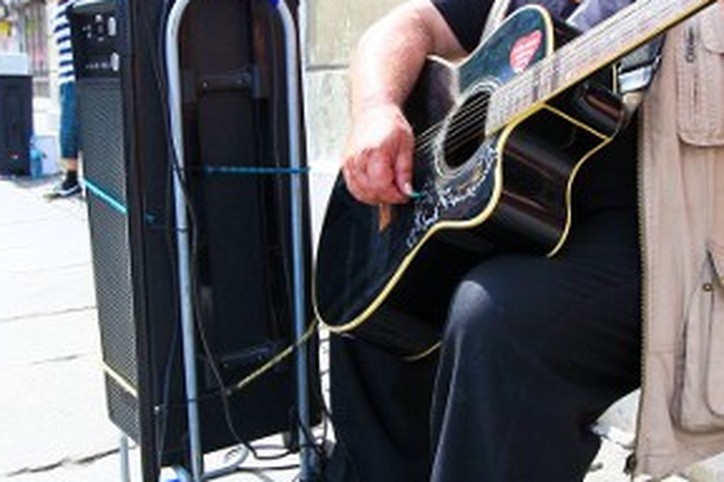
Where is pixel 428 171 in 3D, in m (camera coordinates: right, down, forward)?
(0.13, -0.13, 1.93)

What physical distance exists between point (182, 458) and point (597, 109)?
43.6 inches

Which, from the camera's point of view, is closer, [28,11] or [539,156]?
[539,156]

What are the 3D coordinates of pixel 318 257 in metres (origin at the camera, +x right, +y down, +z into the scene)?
(-0.09, 0.03, 2.19)

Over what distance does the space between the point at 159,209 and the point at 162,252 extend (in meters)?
0.09

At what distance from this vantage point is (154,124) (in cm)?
204

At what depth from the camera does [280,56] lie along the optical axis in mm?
2163

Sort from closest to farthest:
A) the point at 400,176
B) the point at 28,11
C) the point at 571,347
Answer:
the point at 571,347 < the point at 400,176 < the point at 28,11

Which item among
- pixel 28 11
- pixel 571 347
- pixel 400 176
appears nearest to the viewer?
pixel 571 347

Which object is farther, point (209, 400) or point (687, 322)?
point (209, 400)

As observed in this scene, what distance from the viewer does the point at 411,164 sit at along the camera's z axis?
1.96 m

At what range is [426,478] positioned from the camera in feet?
7.21

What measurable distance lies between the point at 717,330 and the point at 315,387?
39.0 inches

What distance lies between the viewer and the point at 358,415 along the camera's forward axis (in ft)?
7.17

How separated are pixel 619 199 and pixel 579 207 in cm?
7

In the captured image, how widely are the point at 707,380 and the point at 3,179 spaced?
7.96 m

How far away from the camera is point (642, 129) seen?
1.68 meters

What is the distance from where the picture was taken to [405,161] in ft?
6.36

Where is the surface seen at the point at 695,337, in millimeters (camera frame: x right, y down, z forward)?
(531, 154, 1619)

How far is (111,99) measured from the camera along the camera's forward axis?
2087 mm

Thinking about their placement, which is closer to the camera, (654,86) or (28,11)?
(654,86)

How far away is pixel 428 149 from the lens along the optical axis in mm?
1985

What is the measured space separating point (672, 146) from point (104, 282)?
4.09 feet
